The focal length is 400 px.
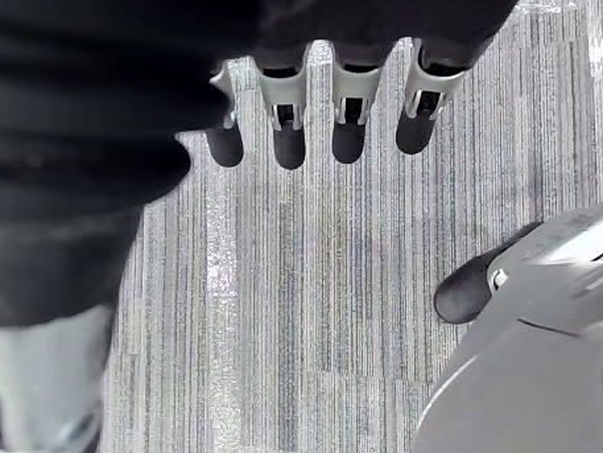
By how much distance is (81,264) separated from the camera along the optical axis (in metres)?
0.061

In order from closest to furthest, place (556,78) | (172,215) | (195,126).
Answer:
(195,126)
(556,78)
(172,215)

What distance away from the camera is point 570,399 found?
0.103 m

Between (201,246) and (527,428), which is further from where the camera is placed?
(201,246)

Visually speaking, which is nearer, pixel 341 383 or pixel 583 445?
pixel 583 445

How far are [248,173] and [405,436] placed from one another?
444 mm

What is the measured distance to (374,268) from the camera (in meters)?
0.582

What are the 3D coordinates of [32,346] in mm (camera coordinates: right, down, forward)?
(-44, 20, 63)

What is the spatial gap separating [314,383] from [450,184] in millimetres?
350

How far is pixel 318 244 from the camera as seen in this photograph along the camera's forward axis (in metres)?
0.600

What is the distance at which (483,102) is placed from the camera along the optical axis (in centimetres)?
56.5

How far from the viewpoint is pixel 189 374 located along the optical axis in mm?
646

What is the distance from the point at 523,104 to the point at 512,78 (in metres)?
0.040

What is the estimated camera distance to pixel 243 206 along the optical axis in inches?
24.77

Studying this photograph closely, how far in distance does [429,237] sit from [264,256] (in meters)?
0.244

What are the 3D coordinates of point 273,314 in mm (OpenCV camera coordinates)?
(-43, 136, 615)

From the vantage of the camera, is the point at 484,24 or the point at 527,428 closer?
the point at 484,24

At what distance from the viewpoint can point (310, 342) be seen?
600 millimetres

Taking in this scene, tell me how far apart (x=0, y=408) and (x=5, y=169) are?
4.2cm

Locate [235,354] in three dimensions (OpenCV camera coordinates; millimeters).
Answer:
(-105, 202, 628)

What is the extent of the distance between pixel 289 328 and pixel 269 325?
0.104 ft

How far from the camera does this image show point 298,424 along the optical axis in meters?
0.603

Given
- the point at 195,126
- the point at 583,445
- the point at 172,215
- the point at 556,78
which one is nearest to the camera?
the point at 195,126
